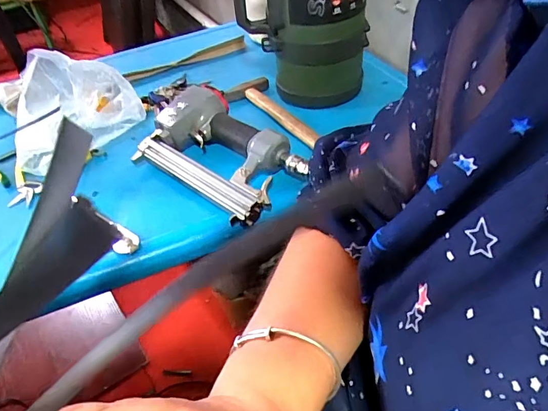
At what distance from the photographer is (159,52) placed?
0.925 meters

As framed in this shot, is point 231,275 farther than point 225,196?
Yes

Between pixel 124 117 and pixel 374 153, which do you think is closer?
pixel 374 153

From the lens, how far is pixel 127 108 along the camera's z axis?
61.5cm

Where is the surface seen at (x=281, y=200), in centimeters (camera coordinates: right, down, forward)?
(0.8, -0.6, 53.3)

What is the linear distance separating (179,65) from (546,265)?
31.01 inches

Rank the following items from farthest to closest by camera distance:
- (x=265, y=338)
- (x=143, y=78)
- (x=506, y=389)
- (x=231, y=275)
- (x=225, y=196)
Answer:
(x=231, y=275)
(x=143, y=78)
(x=225, y=196)
(x=265, y=338)
(x=506, y=389)

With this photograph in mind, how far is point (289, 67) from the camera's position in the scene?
2.147ft

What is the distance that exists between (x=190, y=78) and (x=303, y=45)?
0.290 meters

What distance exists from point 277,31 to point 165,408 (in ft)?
1.914

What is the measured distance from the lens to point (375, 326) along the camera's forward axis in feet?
0.840

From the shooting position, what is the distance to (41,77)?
0.587 metres

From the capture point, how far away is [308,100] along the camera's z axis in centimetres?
68.5

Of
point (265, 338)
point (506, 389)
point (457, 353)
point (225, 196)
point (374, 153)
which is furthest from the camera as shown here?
point (225, 196)

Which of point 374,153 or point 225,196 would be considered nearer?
point 374,153

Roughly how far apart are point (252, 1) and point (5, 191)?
57.5 cm

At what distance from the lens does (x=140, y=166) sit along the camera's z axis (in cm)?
58.9

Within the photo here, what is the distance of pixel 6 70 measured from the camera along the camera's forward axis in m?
2.314

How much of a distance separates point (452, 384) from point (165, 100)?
661 mm

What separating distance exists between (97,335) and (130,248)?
63.5cm

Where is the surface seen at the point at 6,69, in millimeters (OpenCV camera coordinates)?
(-1578, -806, 2288)

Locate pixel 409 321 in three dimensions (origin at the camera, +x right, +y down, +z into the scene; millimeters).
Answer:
(71, 62, 225)

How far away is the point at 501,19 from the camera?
7.55 inches
